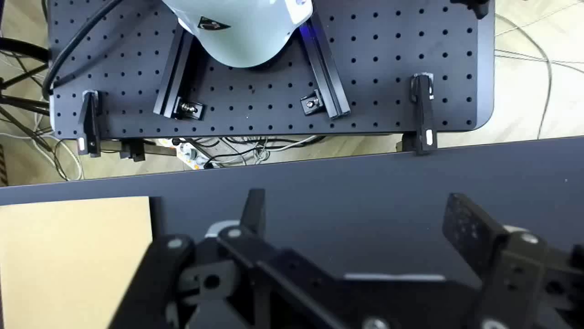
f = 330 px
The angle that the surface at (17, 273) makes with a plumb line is 87°.
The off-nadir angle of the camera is 11°.
